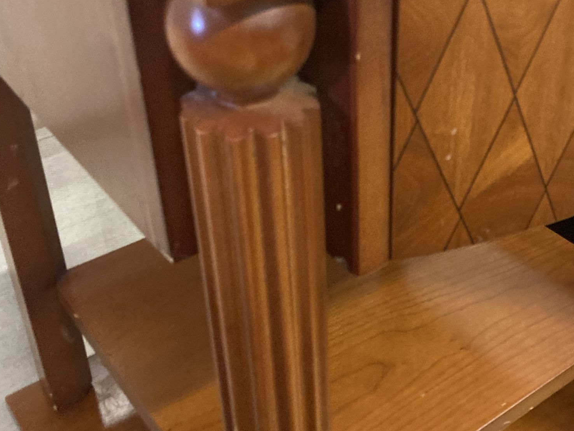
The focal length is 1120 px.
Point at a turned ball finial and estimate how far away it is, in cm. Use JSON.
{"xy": [243, 42], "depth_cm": 35.5}
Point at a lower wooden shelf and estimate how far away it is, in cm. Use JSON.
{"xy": [382, 356], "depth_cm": 65.4}
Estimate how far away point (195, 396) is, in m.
0.631
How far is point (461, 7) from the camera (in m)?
0.405
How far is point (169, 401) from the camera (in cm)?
62.6
